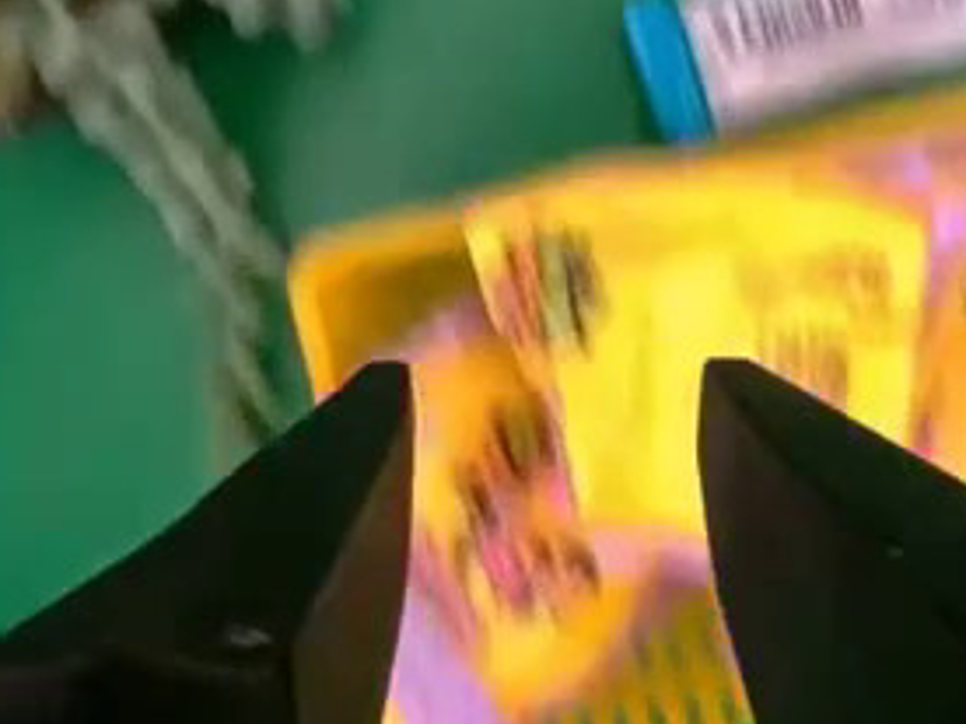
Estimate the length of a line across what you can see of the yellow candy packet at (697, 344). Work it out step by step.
True size: about 6.8 cm
Endpoints: (546, 388), (923, 281)
Apparent size = sqrt((923 - 546)^2 + (388 - 281)^2) = 392 px
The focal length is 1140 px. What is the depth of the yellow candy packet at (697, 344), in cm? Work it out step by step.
Depth = focal length * true size / apparent size = 1140 * 6.8 / 392 = 19.8 cm
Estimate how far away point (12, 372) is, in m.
0.275
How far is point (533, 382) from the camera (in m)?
0.201
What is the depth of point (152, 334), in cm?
27.1
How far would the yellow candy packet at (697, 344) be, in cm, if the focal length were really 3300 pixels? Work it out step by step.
Depth = focal length * true size / apparent size = 3300 * 6.8 / 392 = 57.2 cm
